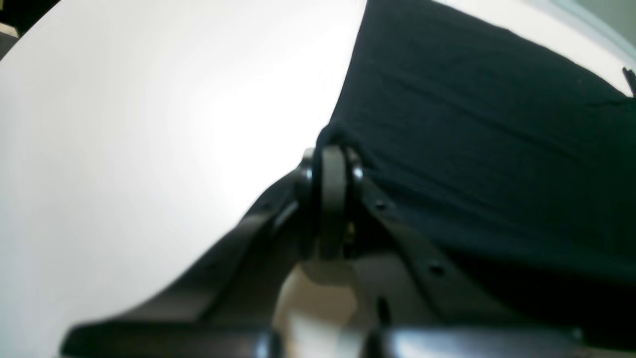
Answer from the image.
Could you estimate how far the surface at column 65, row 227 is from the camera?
around 16.6 cm
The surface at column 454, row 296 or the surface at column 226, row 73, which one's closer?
the surface at column 454, row 296
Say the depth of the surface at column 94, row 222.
around 17.0 cm
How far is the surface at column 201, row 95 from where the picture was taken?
around 23.1 cm
